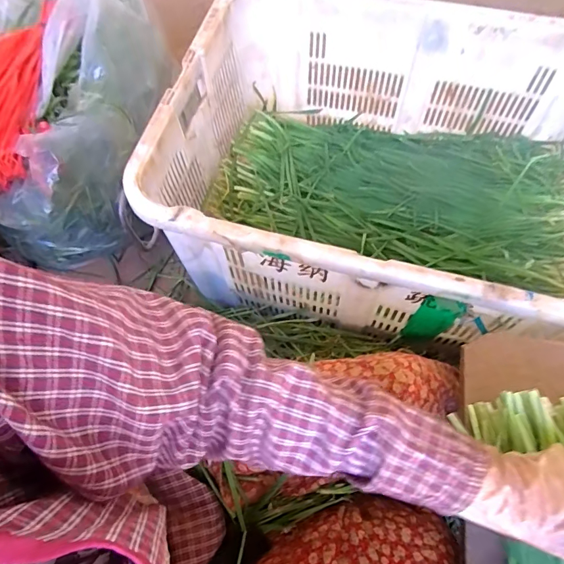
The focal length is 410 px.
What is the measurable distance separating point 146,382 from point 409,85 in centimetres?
76.3

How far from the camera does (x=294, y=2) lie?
76.1cm

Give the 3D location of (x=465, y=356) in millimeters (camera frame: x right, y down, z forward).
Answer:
(193, 83, 428)

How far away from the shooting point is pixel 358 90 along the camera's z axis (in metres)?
0.853

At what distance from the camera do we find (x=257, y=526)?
411mm

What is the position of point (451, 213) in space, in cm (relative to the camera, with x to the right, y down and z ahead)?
(29.3, -10.6, 75.4)

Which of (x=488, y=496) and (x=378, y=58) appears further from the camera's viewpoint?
(x=378, y=58)

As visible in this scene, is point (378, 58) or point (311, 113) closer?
point (378, 58)

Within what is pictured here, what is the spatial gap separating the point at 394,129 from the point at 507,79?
0.662ft

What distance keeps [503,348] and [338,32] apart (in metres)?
0.604

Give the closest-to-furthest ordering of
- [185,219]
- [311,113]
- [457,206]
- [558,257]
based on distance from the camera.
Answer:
[185,219] < [558,257] < [457,206] < [311,113]

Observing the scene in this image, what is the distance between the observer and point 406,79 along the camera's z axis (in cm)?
81.0

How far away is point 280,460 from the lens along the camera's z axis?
0.280m

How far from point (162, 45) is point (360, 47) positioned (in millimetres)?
373

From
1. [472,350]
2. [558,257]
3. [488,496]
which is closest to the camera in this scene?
[488,496]

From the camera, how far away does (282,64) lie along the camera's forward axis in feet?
2.785

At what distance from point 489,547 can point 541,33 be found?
2.331ft

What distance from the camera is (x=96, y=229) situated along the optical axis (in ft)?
2.524

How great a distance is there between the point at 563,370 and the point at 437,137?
59.0cm

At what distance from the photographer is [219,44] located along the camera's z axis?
2.467 feet

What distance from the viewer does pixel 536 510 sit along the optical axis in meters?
0.226

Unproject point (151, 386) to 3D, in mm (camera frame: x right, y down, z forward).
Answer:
(-78, 64, 237)

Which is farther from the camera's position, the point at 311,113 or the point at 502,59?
the point at 311,113
